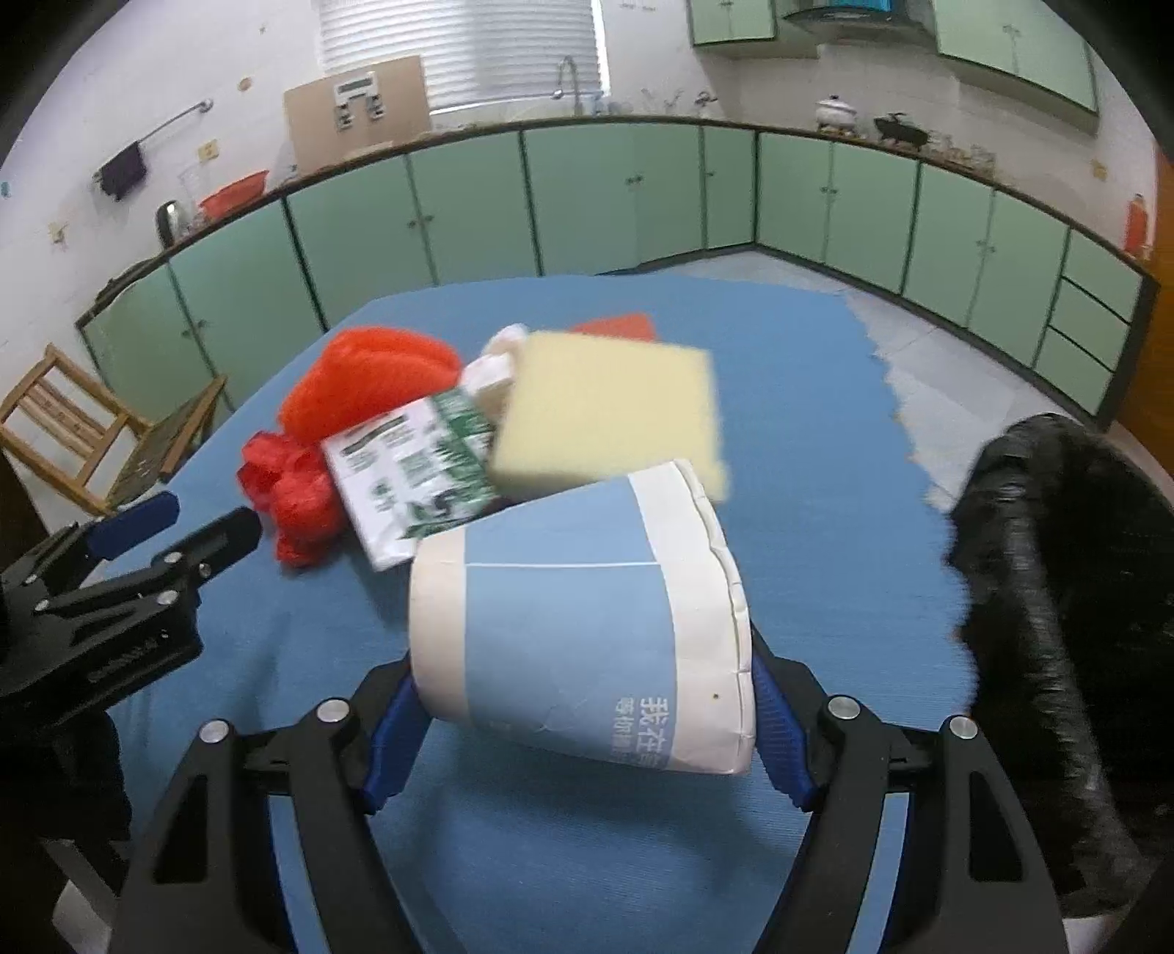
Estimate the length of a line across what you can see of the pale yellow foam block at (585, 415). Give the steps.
Actual span ≈ 8.6 cm
Opposite edges: (505, 415), (718, 417)
Span in the image = √((718 − 505)² + (417 − 415)²) = 213 px
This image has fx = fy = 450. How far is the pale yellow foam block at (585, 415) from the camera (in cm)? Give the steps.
Depth = focal length × actual span / span in the image = 450 × 8.6 / 213 = 18.2 cm
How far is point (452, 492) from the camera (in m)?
0.159
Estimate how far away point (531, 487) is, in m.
0.162
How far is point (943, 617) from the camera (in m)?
0.135
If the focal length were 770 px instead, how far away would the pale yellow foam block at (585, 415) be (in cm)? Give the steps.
Depth = focal length × actual span / span in the image = 770 × 8.6 / 213 = 31.1 cm
